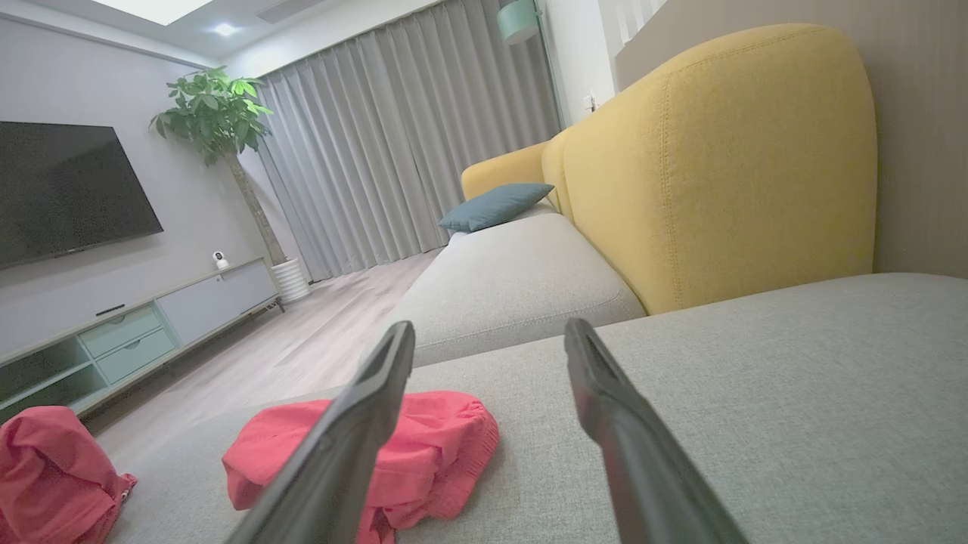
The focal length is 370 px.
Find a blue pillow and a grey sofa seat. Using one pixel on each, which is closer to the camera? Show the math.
Blue pillow: pixel (492, 208), depth ≈ 171.4 cm
Grey sofa seat: pixel (802, 380), depth ≈ 27.6 cm
Compare the depths: 27.6 < 171.4
Closer: grey sofa seat
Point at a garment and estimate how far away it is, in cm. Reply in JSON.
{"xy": [439, 450], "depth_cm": 24.7}
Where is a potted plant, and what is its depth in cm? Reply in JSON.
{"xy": [209, 119], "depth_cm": 282.1}
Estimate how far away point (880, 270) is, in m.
0.52
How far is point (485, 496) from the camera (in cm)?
26.1
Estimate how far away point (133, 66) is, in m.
2.56
